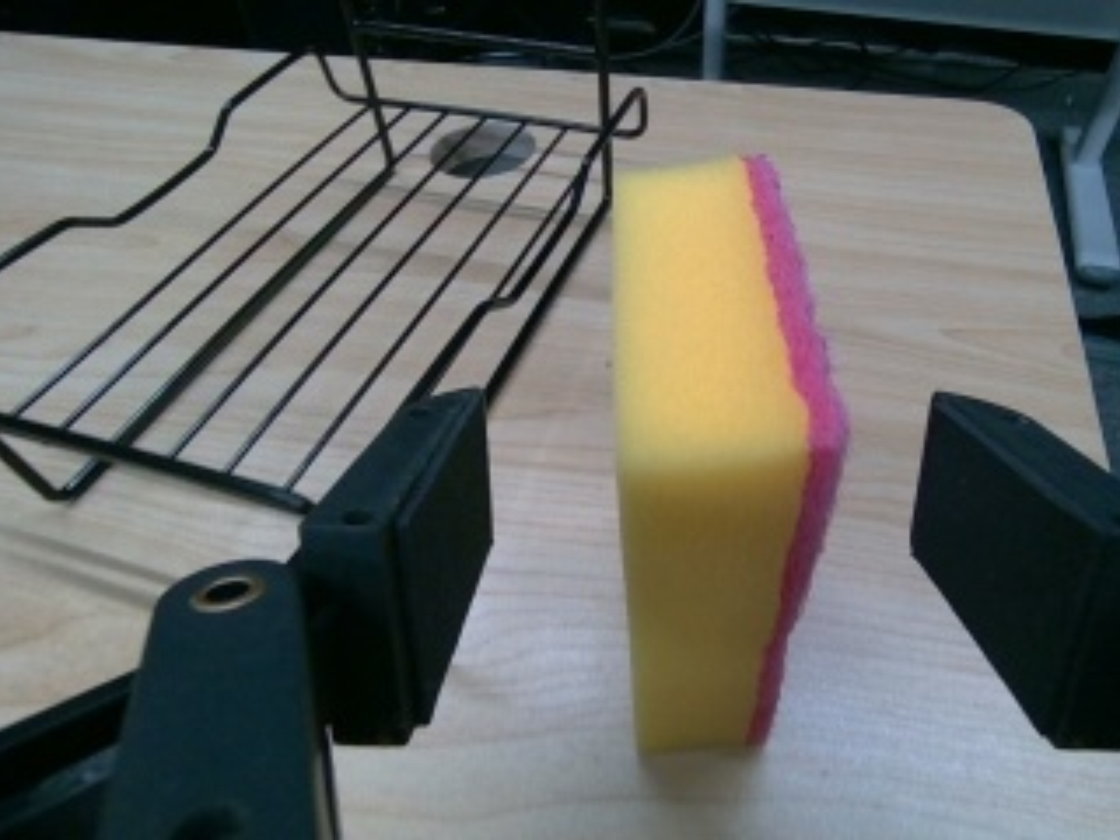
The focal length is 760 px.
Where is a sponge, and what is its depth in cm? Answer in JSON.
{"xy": [698, 421], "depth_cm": 9.8}
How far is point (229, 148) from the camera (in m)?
0.367
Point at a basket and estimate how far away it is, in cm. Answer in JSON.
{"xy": [232, 295], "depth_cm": 29.2}
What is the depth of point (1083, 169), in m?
1.412
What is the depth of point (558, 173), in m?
0.341
